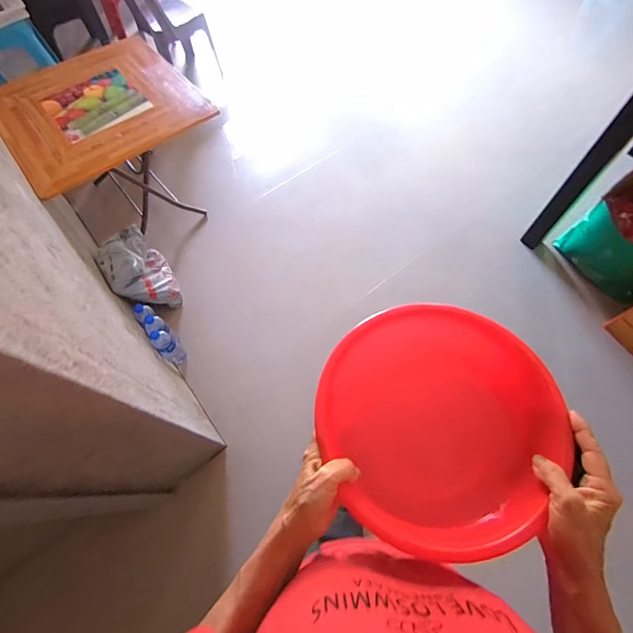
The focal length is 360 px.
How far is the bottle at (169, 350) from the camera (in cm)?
131.8
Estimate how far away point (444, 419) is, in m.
0.396
